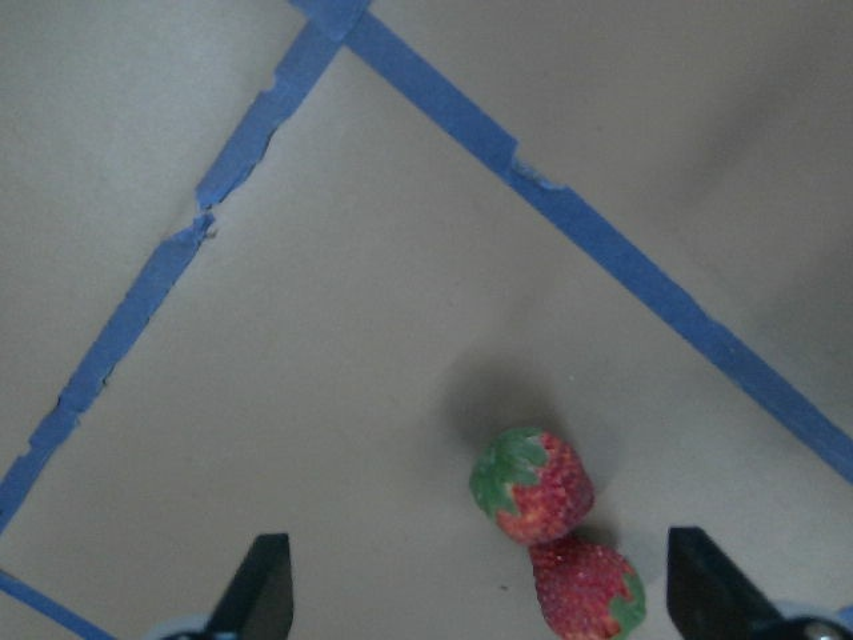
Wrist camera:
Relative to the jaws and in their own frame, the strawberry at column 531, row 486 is 1.5 cm to the right, 1.3 cm up and 0.7 cm forward.
